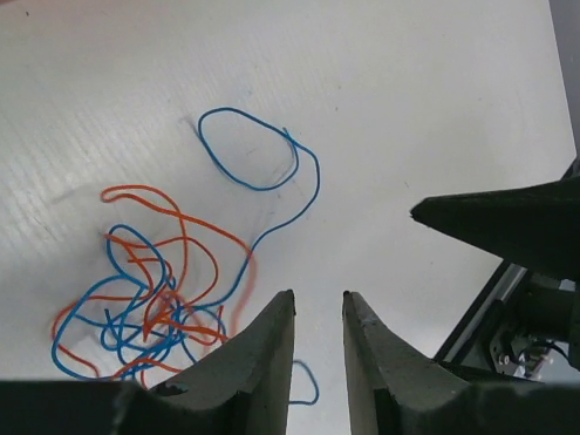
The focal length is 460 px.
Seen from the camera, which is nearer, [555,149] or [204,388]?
[204,388]

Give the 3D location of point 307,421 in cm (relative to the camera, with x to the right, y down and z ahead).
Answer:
(1.3, 15.4, 33.8)

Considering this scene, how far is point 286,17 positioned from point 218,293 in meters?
0.191

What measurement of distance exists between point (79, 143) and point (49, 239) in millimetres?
50

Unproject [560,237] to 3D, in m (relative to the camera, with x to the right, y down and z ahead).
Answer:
(0.102, 0.007, 0.166)

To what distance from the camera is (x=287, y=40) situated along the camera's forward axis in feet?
1.057

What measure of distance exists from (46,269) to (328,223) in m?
0.191

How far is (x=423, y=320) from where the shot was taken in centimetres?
42.9

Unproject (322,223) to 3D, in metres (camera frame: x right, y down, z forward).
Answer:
(0.025, 0.005, 0.345)

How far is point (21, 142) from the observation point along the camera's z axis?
0.741ft

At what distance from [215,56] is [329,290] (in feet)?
0.596

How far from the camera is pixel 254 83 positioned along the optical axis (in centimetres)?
30.6

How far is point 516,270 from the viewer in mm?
532

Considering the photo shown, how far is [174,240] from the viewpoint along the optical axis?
0.273 m

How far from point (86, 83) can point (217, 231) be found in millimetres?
106

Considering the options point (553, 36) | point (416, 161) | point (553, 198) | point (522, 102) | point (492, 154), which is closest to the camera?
point (553, 198)

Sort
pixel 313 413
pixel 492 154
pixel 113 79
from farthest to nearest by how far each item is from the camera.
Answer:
1. pixel 492 154
2. pixel 313 413
3. pixel 113 79

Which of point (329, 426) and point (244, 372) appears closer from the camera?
point (244, 372)

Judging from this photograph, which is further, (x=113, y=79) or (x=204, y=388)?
(x=113, y=79)

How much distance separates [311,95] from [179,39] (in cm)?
10.1

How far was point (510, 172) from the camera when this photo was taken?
1.734 feet

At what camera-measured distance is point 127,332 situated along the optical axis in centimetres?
25.6

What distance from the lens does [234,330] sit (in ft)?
0.979
